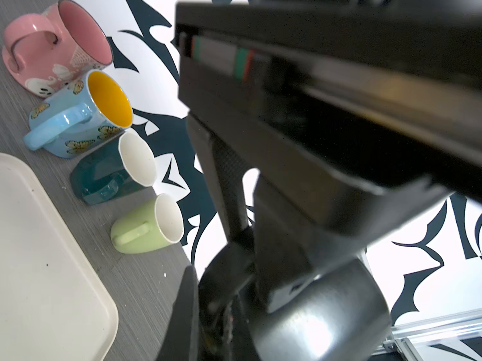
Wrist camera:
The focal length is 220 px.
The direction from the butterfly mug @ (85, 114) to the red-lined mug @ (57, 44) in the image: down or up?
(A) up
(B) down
A
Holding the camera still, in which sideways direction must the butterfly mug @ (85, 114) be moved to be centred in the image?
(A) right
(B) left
A
